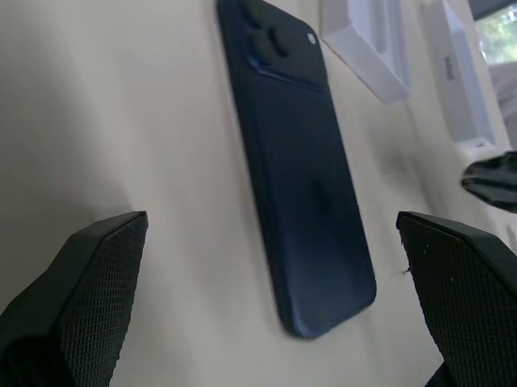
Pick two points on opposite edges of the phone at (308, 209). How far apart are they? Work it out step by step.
True size ≈ 15.8 cm
Edge pixels: (265, 2), (333, 327)
Size in pixels = √((333 − 265)² + (327 − 2)²) = 332 px
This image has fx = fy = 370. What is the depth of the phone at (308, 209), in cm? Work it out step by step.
Depth = focal length × true size ÷ size in pixels = 370 × 15.8 ÷ 332 = 17.6 cm
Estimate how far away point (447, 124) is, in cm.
40.6
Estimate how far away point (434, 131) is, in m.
0.37
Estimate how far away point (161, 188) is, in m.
0.12
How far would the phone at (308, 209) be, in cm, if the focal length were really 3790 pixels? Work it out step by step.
Depth = focal length × true size ÷ size in pixels = 3790 × 15.8 ÷ 332 = 180.4 cm
